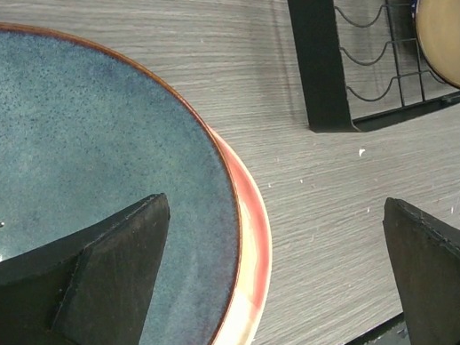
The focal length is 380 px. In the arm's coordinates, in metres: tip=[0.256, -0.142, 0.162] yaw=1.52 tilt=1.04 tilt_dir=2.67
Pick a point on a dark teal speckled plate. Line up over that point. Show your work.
Dark teal speckled plate: at (52, 133)
Spot straight below the gripper: (191, 193)
Gap right in the image ≈ -0.068 m
Gap up in the image ≈ 0.031 m
Image right, in the arm's axes = (cos(yaw), sin(yaw)) = (cos(1.52), sin(1.52)) = (0.051, 0.999)
Image up, in the arm's axes = (-sin(yaw), cos(yaw)) = (-0.999, 0.051)
Move = gap right × image right + gap up × image up = -0.068 × (0.051, 0.999) + 0.031 × (-0.999, 0.051) = (-0.034, -0.066) m
New position = tip + move = (0.256, -0.142) + (-0.034, -0.066) = (0.222, -0.208) m
Length of the move = √((-0.034)² + (-0.066)²) = 0.074 m
Lined up to begin with (within 0.02 m)? 0.074 ≥ 0.02, so no
